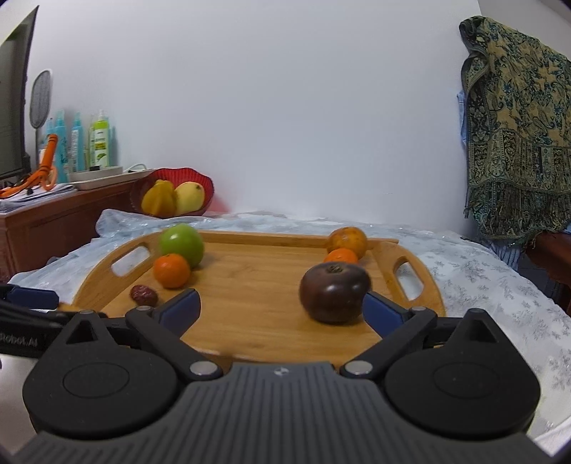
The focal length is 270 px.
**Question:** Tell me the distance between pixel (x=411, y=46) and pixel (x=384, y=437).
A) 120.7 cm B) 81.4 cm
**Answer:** B) 81.4 cm

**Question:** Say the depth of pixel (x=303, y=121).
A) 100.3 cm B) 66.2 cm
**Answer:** B) 66.2 cm

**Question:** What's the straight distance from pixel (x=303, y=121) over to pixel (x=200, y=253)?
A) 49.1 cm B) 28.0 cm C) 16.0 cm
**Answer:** A) 49.1 cm

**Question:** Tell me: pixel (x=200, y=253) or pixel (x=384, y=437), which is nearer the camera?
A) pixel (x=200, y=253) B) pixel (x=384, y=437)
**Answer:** B) pixel (x=384, y=437)

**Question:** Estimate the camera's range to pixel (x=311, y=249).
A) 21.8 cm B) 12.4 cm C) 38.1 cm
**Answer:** C) 38.1 cm

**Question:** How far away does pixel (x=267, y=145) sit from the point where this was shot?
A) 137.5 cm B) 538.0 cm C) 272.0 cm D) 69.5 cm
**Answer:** D) 69.5 cm

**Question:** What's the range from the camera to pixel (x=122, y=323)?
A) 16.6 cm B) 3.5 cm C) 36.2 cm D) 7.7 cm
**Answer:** D) 7.7 cm

